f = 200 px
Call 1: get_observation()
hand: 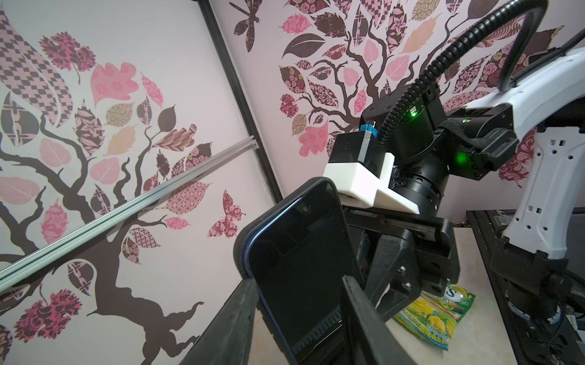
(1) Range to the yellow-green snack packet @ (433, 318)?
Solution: 416 mm
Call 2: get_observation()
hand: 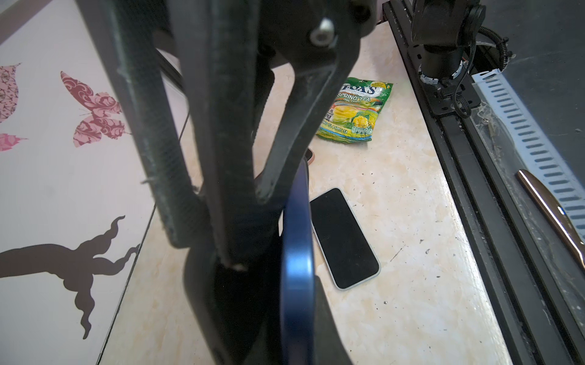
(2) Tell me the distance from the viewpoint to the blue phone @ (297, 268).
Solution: 45 mm
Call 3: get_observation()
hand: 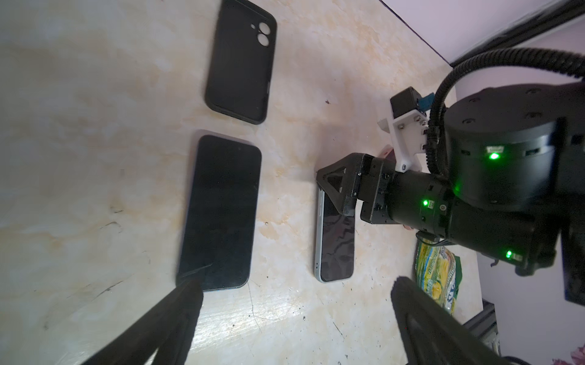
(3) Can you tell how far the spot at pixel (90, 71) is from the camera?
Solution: 178 mm
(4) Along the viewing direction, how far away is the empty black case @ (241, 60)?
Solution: 257 mm
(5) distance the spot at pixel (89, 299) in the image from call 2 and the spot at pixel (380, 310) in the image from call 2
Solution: 625 mm
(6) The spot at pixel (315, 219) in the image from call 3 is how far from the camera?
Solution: 290 mm
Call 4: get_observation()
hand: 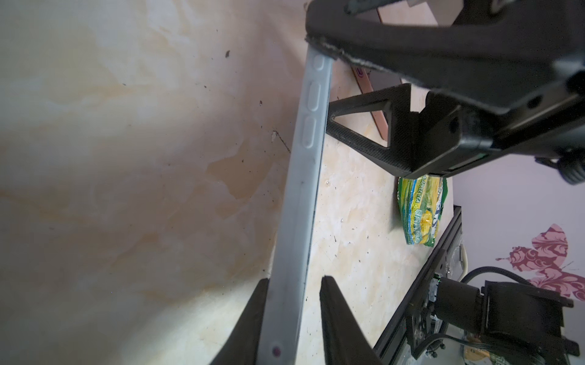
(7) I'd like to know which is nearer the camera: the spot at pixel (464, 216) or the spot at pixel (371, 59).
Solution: The spot at pixel (371, 59)
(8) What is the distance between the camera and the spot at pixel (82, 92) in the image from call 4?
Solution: 77 mm
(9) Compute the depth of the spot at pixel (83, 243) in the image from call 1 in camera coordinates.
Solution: 463 mm
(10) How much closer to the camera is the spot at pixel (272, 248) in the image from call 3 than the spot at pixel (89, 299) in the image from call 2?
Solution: 219 mm
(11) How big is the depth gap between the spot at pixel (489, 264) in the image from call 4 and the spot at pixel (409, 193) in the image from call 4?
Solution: 291 mm
